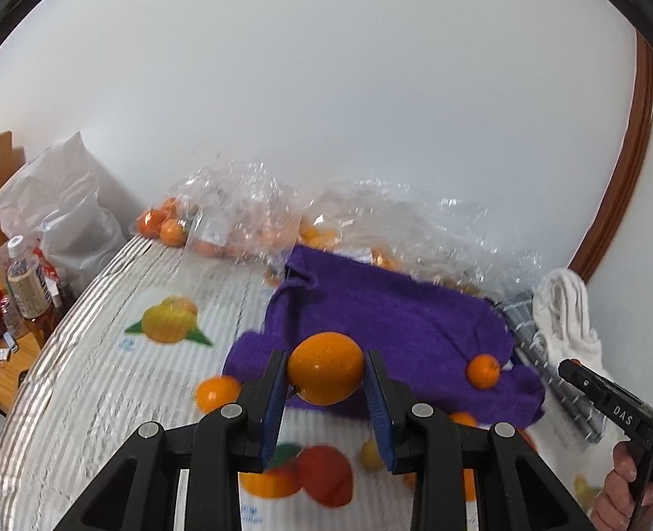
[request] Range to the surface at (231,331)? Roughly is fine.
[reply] Somewhere near 254mm.
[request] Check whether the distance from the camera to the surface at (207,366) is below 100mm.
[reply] No.
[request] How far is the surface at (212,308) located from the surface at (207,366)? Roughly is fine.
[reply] The distance is about 74mm.
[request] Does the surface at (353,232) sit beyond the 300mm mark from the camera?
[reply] Yes.
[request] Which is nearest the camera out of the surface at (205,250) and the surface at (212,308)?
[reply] The surface at (212,308) is closer.
